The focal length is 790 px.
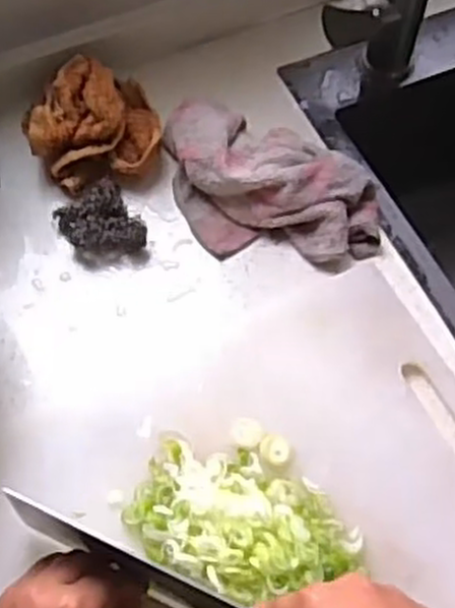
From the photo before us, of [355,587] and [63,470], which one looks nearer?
[355,587]

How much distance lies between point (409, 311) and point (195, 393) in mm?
185

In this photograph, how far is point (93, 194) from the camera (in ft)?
2.207

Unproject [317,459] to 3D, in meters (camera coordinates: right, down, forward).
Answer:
(0.062, 0.109, 0.596)

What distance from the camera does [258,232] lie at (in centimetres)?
69.2

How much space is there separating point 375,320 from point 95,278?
233 millimetres

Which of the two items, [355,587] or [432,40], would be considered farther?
[432,40]

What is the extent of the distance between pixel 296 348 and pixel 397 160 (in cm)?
55.8

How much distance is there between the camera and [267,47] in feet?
2.588

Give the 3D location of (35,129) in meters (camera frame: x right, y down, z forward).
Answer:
(-0.171, -0.155, 0.675)

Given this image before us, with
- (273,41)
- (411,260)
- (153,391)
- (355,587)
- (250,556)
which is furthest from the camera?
(273,41)

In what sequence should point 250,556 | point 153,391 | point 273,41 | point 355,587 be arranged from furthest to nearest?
point 273,41, point 153,391, point 250,556, point 355,587

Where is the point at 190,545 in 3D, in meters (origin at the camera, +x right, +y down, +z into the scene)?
(-0.027, 0.158, 0.546)

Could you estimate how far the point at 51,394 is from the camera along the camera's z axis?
62.2 centimetres

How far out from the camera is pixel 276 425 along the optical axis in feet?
1.998

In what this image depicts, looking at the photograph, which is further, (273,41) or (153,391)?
(273,41)

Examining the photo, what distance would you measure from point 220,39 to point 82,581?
53.7 cm

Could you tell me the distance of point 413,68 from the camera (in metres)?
0.790

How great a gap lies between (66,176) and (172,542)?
1.070 feet

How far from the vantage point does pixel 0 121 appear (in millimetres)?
732

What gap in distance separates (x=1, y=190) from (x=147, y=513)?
326mm

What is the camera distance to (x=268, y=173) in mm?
660

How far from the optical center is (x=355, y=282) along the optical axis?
26.26 inches
